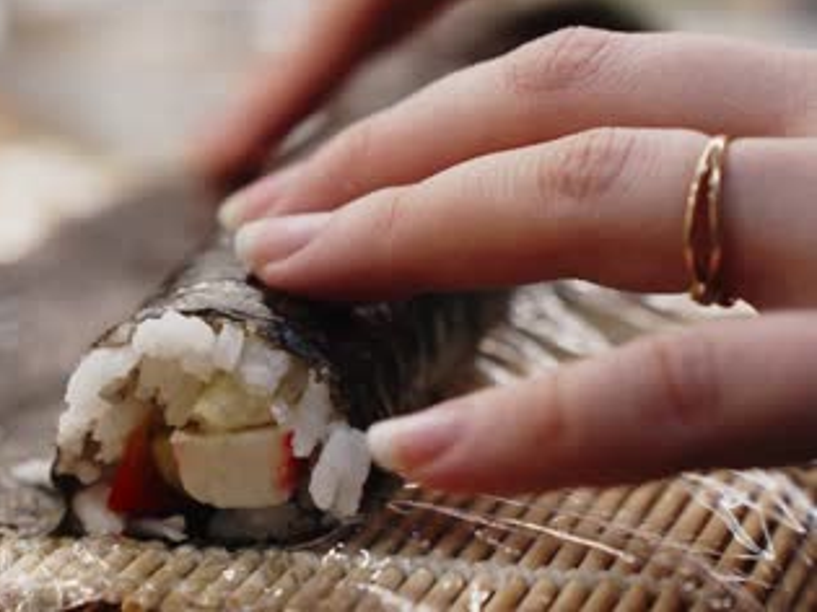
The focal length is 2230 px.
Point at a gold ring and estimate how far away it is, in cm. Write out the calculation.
Pixel: (709, 229)
Endpoints: (704, 304), (711, 138)
Size in pixels = √((711 - 704)² + (304 - 138)²) = 166 px
True size ≈ 2.1 cm
Distance = focal length · true size / size in pixels = 2230 · 2.1 / 166 = 28.2 cm
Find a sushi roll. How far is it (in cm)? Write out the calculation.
Pixel: (247, 405)
Endpoints: (55, 468), (496, 317)
Size in pixels = √((496 - 55)² + (468 - 317)²) = 466 px
True size ≈ 6.3 cm
Distance = focal length · true size / size in pixels = 2230 · 6.3 / 466 = 30.1 cm
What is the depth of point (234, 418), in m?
0.30
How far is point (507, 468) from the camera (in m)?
0.27
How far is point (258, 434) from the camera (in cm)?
29.8
